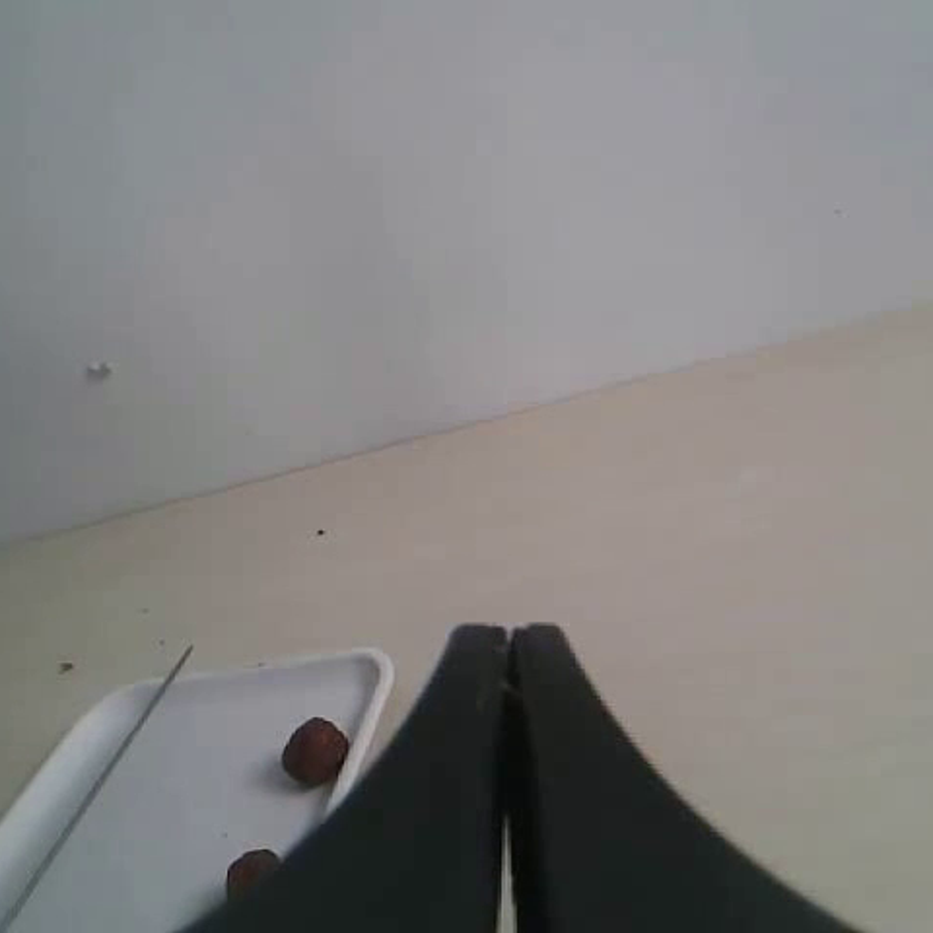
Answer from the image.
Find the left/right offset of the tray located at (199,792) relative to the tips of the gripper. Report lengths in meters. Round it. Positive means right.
-0.14

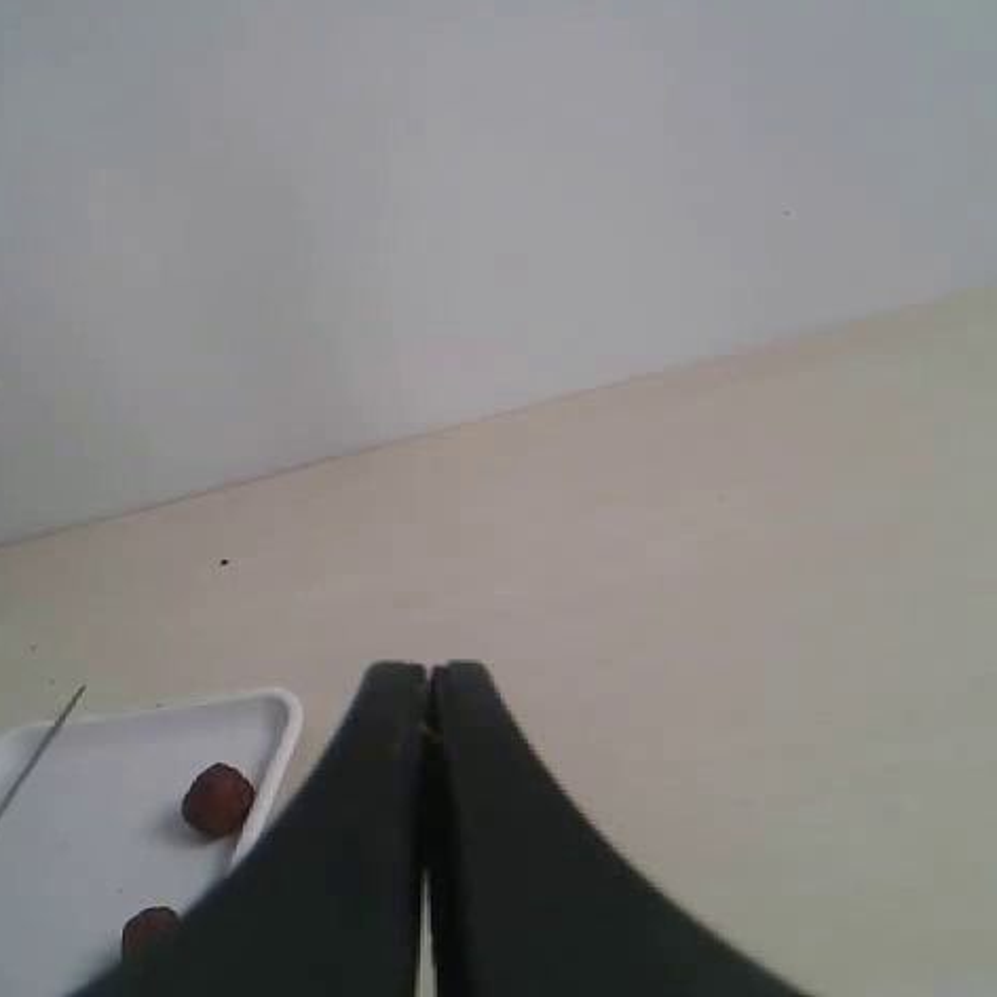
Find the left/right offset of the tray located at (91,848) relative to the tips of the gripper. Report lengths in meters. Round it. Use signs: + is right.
-0.14

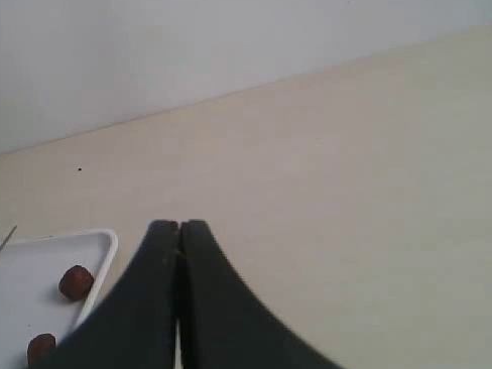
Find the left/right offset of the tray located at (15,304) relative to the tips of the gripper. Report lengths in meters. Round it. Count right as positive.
-0.14

